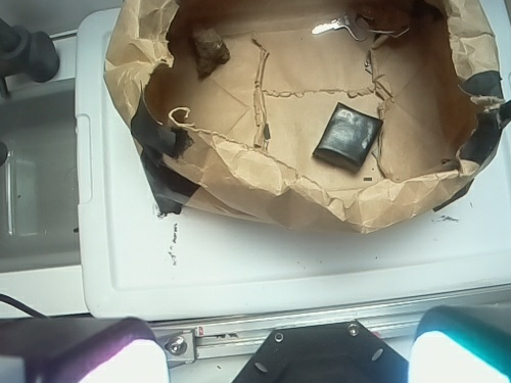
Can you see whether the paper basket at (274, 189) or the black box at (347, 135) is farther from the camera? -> The black box.
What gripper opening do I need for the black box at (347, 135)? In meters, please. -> It's about 0.041 m across.
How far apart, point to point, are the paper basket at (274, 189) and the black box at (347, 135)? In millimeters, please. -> Estimated: 124 mm.
